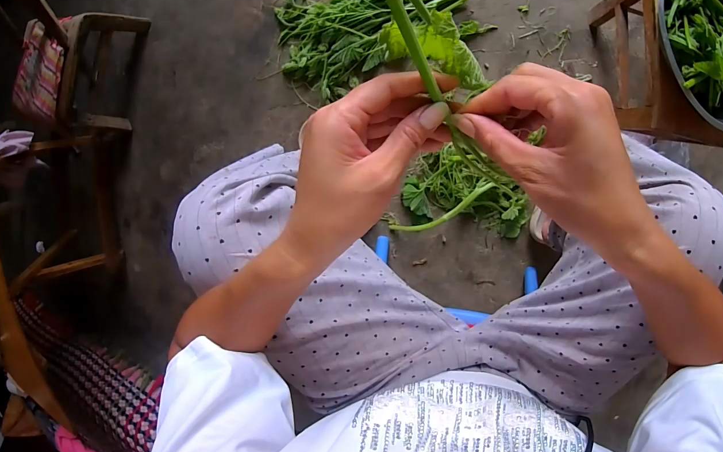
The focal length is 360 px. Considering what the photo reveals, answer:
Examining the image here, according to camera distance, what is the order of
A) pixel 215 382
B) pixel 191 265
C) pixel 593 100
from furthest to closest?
pixel 191 265 > pixel 215 382 > pixel 593 100

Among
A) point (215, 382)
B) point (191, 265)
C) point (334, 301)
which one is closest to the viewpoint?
point (215, 382)

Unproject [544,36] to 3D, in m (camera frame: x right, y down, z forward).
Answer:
(0.378, -0.393, 0.590)

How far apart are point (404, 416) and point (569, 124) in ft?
0.794

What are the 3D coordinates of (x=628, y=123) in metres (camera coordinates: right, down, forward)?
(0.440, -0.163, 0.445)

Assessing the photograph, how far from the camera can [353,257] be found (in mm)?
458

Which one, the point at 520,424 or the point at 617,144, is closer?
the point at 617,144

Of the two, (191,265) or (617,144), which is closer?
(617,144)

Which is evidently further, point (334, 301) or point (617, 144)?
point (334, 301)

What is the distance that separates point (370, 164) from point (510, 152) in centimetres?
7.8

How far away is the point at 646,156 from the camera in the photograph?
0.341 meters

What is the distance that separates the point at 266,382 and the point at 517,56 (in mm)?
713

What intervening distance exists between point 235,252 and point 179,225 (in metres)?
0.070

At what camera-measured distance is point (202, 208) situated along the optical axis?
1.056ft

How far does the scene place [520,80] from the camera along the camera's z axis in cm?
16.3

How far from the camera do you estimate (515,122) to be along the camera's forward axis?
20.6 centimetres

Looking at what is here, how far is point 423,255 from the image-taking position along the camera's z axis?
782 millimetres

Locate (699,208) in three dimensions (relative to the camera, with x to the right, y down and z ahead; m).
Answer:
(0.294, -0.008, 0.204)

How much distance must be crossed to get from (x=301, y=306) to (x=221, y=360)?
0.117m

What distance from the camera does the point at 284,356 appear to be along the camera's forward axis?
1.223 feet

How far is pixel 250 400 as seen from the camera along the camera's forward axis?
0.259 metres

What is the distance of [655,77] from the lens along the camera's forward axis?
0.343 m

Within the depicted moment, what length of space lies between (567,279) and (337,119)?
348 millimetres
